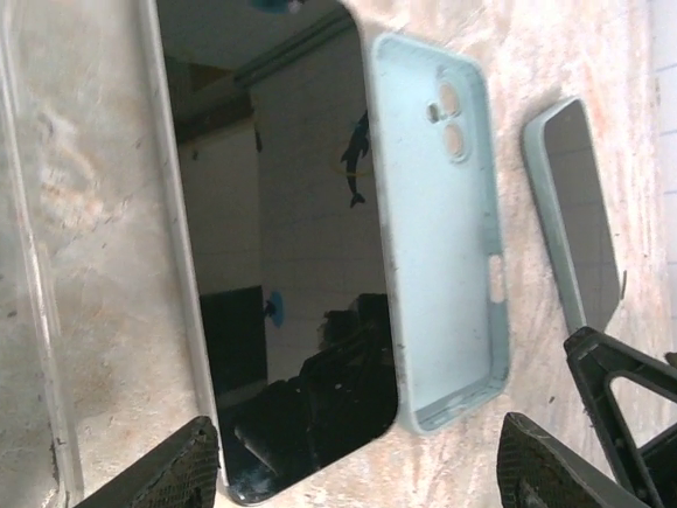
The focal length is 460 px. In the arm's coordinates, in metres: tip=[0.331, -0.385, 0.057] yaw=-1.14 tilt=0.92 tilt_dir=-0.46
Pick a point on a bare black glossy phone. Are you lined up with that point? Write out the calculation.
Bare black glossy phone: pixel (284, 234)
Going straight down, the gripper lands at: (254, 409)
Gap right in the picture ≈ 0.009 m
Gap up in the picture ≈ 0.049 m
Picture right, in the arm's axes = (cos(yaw), sin(yaw)) = (cos(-1.14), sin(-1.14)) = (0.418, -0.909)
Picture up, in the arm's axes = (-sin(yaw), cos(yaw)) = (0.909, 0.418)
Move = gap right × picture right + gap up × picture up = 0.009 × (0.418, -0.909) + 0.049 × (0.909, 0.418) = (0.048, 0.012) m
New position = tip + move = (0.331, -0.385) + (0.048, 0.012) = (0.379, -0.373) m
Length of the move = √(0.048² + 0.012²) = 0.049 m
Lined up (within 0.02 m)? 0.049 ≥ 0.02, so no
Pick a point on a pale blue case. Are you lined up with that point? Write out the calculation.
Pale blue case: pixel (444, 280)
Going straight down, the gripper lands at: (254, 409)
Gap right in the picture ≈ 0.094 m
Gap up in the picture ≈ 0.037 m
Picture right, in the arm's axes = (cos(yaw), sin(yaw)) = (cos(-1.14), sin(-1.14)) = (0.418, -0.909)
Picture up, in the arm's axes = (-sin(yaw), cos(yaw)) = (0.909, 0.418)
Move = gap right × picture right + gap up × picture up = 0.094 × (0.418, -0.909) + 0.037 × (0.909, 0.418) = (0.073, -0.070) m
New position = tip + move = (0.331, -0.385) + (0.073, -0.070) = (0.404, -0.455) m
Length of the move = √(0.073² + (-0.070)²) = 0.101 m
Lined up (within 0.02 m)? 0.101 ≥ 0.02, so no
